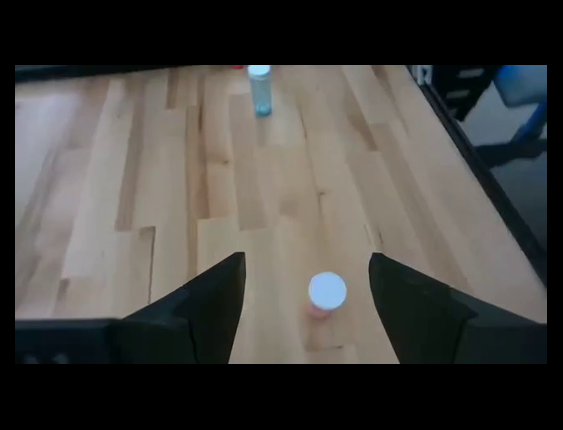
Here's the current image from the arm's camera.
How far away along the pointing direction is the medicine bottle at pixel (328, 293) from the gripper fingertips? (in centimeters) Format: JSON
{"answer_cm": 6.1}
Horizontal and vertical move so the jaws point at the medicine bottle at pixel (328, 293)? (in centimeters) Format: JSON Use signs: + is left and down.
{"left_cm": -2.1, "down_cm": 5.9}
